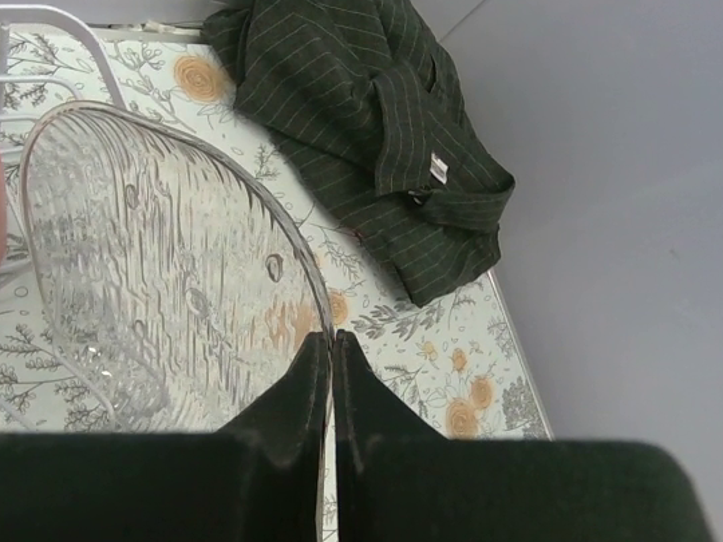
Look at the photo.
(1) 0.3 m: is the spot at pixel (344, 222) farther than that from the camera? Yes or no?
Solution: Yes.
(2) Who's closer to the camera, the spot at pixel (595, 34) or the spot at pixel (720, 14)?
Solution: The spot at pixel (720, 14).
(3) depth from camera for the spot at pixel (284, 252)
In meters, please.
Solution: 0.166 m.
